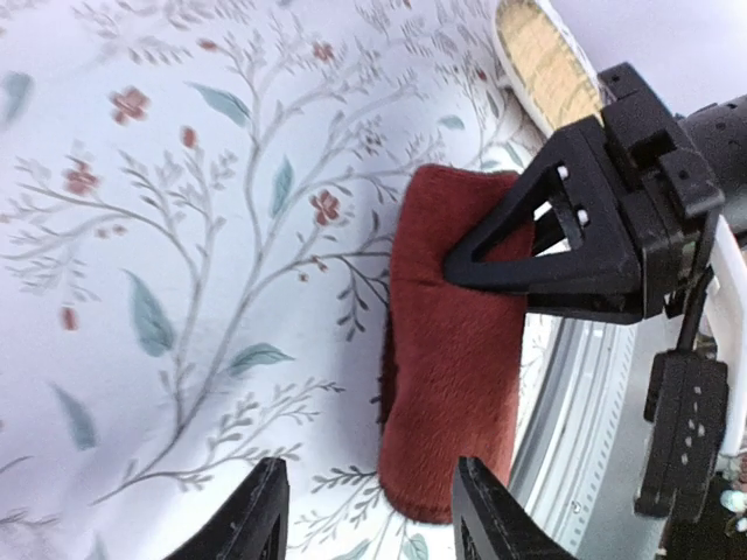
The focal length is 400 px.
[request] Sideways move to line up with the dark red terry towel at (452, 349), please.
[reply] Roughly 0.030 meters to the right for the dark red terry towel at (452, 349).
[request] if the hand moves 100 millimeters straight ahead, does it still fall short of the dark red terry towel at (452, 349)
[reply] No.
